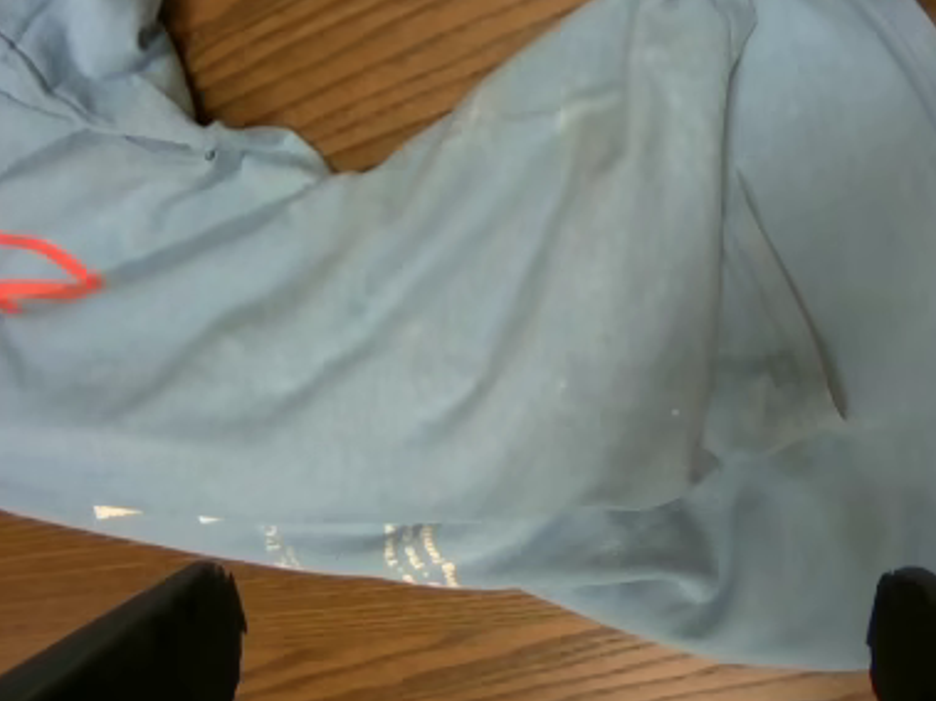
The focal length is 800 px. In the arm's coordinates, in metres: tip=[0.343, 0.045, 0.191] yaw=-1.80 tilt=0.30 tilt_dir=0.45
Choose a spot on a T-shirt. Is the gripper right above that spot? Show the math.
T-shirt: at (586, 294)
Spot straight below the gripper: (664, 307)
Error right in the image ≈ -0.029 m
Error up in the image ≈ 0.004 m
Image right, in the arm's axes = (cos(yaw), sin(yaw)) = (cos(-1.80), sin(-1.80)) = (-0.227, -0.974)
Image up, in the arm's axes = (-sin(yaw), cos(yaw)) = (0.974, -0.227)
Move = error right × image right + error up × image up = -0.029 × (-0.227, -0.974) + 0.004 × (0.974, -0.227) = (0.010, 0.027) m
Goal = tip + move = (0.343, 0.045) + (0.010, 0.027) = (0.353, 0.072) m
Length of the move = √(0.010² + 0.027²) = 0.029 m
Lined up (within 0.02 m)? 0.029 ≥ 0.02, so no
